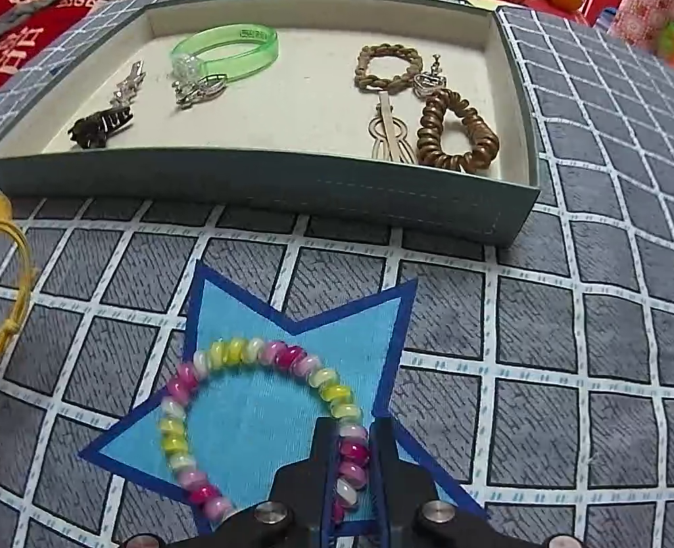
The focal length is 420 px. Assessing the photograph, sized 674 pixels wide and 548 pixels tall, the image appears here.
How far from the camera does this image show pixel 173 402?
0.420ft

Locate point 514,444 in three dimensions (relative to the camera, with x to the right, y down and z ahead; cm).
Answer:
(5.9, 5.5, 12.1)

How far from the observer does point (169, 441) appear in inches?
4.76

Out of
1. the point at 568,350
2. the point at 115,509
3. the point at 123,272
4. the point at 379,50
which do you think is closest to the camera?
the point at 115,509

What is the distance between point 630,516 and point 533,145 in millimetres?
150

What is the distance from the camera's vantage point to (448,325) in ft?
0.479

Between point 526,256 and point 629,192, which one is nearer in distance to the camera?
point 526,256

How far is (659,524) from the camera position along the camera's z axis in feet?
0.320

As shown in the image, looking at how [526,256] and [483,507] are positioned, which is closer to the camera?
[483,507]

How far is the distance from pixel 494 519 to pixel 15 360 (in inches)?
7.79

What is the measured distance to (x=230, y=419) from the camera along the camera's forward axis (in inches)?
5.02

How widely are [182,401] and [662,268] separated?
22.3cm

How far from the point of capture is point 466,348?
14.0 cm

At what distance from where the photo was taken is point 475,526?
0.218ft

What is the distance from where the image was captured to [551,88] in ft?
0.824

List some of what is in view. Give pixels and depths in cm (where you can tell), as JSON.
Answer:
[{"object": "tray", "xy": [260, 185], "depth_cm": 16.4}, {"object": "multicoloured bead bracelet", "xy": [199, 371]}]

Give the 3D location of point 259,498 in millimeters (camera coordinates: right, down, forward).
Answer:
(-24, 68, 113)

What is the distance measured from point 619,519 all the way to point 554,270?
0.104 m
